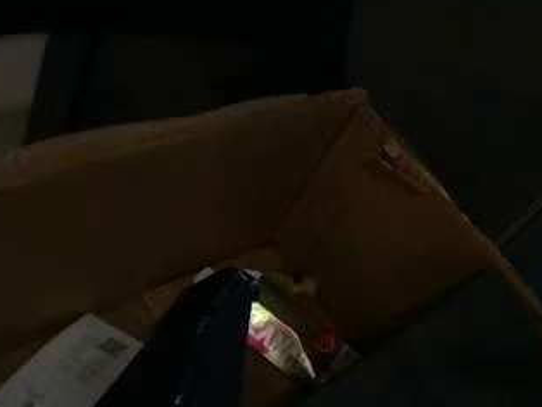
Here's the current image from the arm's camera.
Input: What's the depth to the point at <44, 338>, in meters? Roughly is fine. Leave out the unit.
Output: 0.41
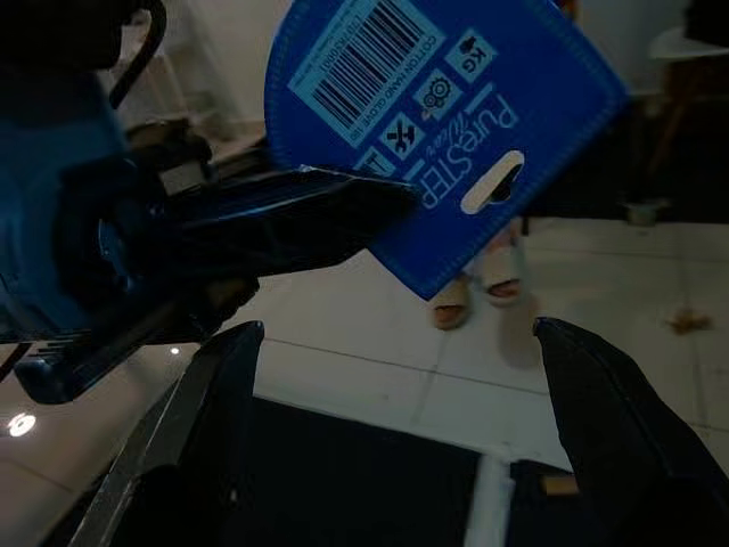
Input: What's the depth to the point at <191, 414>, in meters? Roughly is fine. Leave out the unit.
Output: 0.07
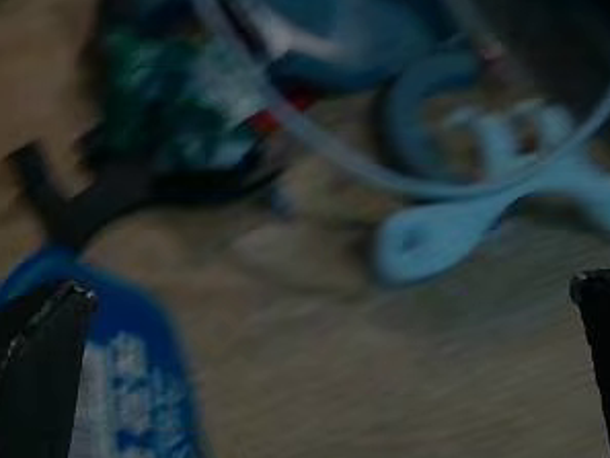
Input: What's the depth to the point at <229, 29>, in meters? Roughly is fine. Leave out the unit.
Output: 0.25
